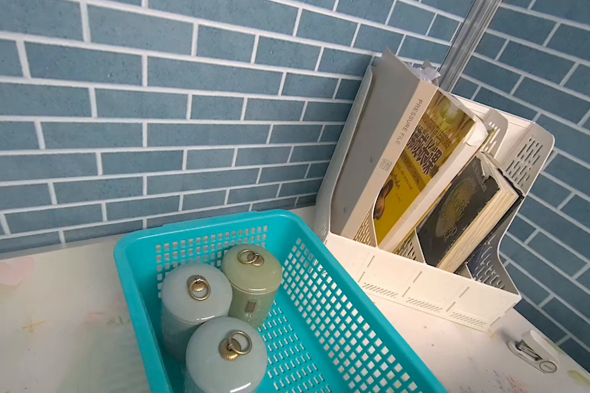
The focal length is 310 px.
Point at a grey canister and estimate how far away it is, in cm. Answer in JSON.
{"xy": [197, 294], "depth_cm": 34.1}
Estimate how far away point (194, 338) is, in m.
0.308
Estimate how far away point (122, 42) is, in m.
0.368
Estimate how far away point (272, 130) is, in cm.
55.5
